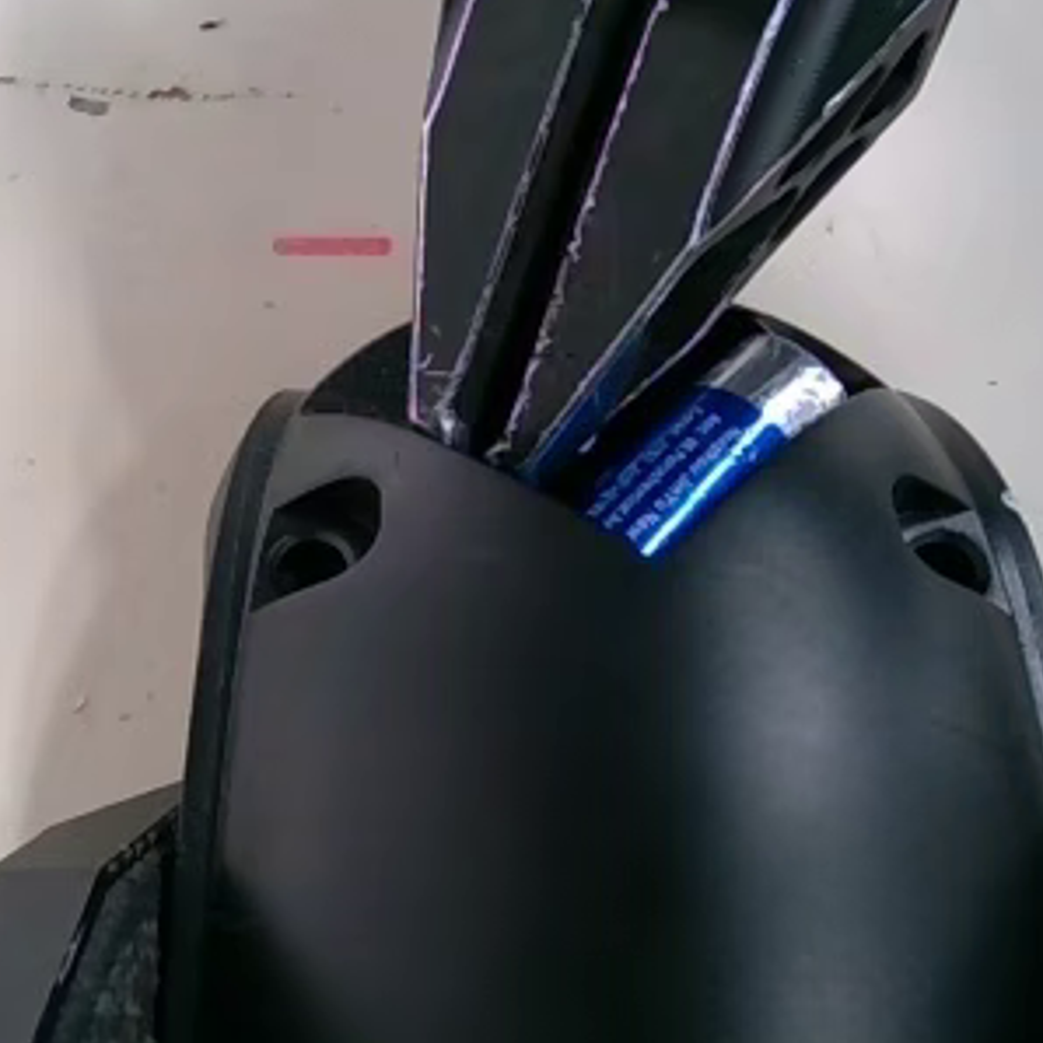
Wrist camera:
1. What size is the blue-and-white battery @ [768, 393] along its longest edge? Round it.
2 centimeters
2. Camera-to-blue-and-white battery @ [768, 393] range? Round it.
9 centimeters
